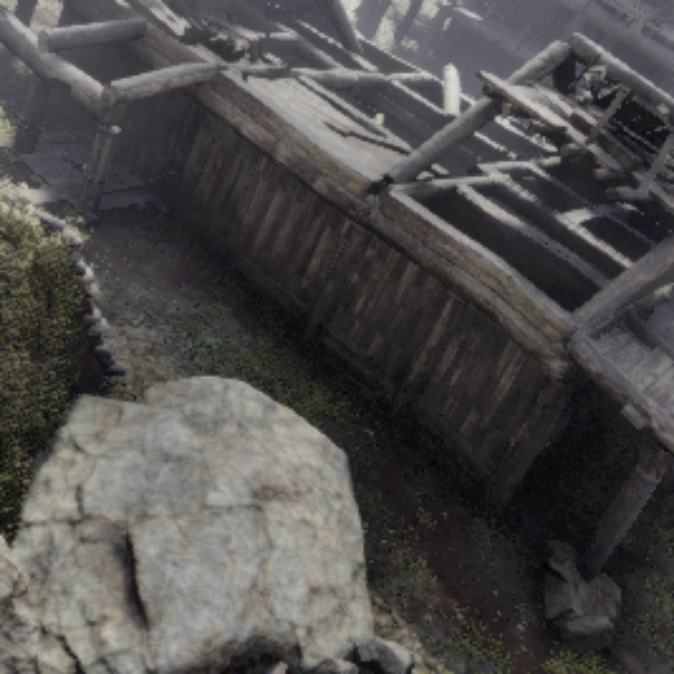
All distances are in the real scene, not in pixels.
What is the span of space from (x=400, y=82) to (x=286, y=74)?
4.78m

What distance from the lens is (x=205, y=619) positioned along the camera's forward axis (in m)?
9.41

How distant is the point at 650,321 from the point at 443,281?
412cm

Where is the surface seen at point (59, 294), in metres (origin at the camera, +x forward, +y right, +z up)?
(11.43, -3.89, 0.56)

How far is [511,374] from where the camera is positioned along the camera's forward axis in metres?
14.0

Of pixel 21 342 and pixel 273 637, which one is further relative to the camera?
pixel 21 342

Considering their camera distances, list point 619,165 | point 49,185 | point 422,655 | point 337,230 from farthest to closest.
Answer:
point 49,185, point 337,230, point 619,165, point 422,655

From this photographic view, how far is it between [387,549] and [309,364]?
4393mm

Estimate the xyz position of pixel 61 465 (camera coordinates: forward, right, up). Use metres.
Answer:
(11.09, -3.81, -1.82)

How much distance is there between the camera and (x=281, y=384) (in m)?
15.2

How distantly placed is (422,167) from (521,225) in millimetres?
2326

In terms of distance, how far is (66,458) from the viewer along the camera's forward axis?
11.2 meters

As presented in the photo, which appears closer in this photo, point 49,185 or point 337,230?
point 337,230

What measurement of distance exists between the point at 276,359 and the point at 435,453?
3584mm

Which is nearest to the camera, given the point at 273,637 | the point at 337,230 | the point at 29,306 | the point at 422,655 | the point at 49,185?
the point at 273,637

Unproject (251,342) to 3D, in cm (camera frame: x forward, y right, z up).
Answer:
(1597, -169, -16)

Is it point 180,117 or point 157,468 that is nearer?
point 157,468

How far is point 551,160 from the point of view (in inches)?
844

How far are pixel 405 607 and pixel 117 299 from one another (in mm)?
7794

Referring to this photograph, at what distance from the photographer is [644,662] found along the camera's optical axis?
1336 cm

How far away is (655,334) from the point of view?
14.7 meters

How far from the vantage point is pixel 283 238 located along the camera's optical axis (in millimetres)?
16682

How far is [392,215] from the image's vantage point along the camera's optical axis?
49.5ft
